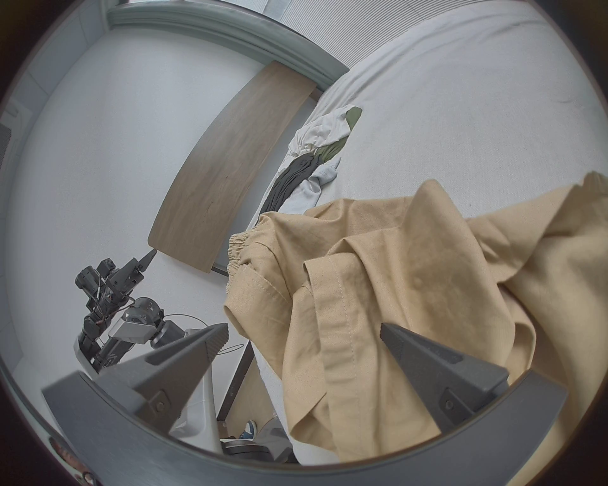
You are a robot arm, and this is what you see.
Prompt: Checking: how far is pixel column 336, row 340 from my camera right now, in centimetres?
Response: Approximately 9.2 cm.

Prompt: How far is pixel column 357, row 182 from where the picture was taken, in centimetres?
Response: Approximately 23.9 cm.

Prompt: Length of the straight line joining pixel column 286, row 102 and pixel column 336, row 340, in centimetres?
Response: Approximately 125.6 cm.

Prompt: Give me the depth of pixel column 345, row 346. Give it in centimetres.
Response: Approximately 9.0 cm.

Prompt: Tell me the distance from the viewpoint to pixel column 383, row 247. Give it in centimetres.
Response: Approximately 12.7 cm.

